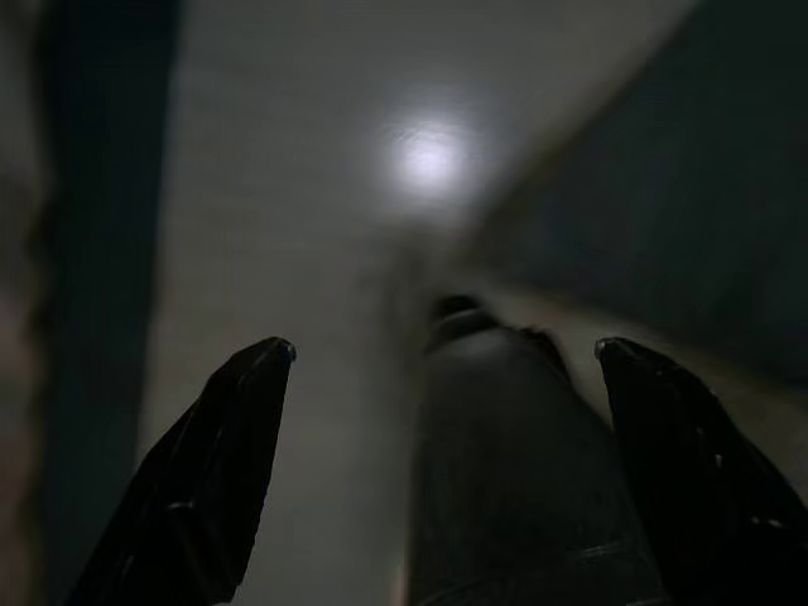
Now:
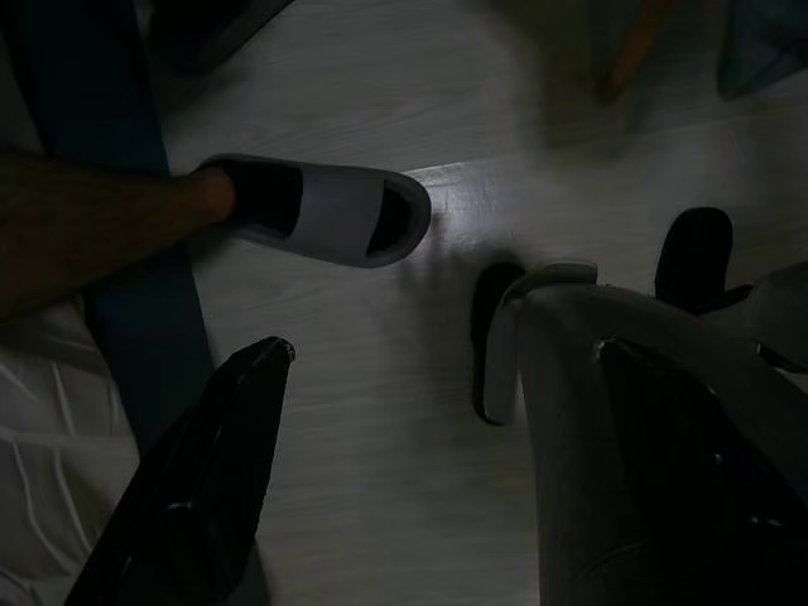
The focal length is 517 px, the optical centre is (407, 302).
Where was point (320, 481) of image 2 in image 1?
[290, 202]
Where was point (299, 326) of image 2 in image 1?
[337, 21]
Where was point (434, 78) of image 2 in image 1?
out of view
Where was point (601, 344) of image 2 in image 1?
on the gripper
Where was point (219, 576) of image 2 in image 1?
on the gripper
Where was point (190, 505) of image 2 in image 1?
on the gripper
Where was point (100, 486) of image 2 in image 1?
out of view
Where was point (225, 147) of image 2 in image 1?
out of view
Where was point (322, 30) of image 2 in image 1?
out of view
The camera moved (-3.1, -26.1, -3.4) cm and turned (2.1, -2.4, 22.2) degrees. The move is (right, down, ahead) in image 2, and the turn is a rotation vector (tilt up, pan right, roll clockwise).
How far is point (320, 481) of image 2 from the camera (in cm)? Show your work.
Same point in image 1: (290, 202)
Lens distortion: small
With the camera's turn undone = (290, 202) rotated by (-2.1, 2.4, -22.2) degrees = (288, 269)
Shift in y = 269 - 481 = -212 px
Pixels from centre = 269 - 302 = -33 px
Depth = (focal length * move down - pixels from centre * move ahead) / shift = (517 * (-26.1) - (-33) * (-3.4)) / (-212) = (-13493.7 - 112.2) / (-212) = -13605.9 / (-212) = 64.2 cm
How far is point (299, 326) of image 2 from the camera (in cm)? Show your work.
Same point in image 1: (337, 21)
Lens distortion: small
With the camera's turn undone = (337, 21) rotated by (-2.1, 2.4, -22.2) degrees = (265, 89)
Shift in y = 89 - 326 = -237 px
Pixels from centre = 89 - 302 = -213 px
Depth = (focal length * move down - pixels from centre * move ahead) / shift = (517 * (-26.1) - (-213) * (-3.4)) / (-237) = (-13493.7 - 724.2) / (-237) = -14217.9 / (-237) = 60.0 cm
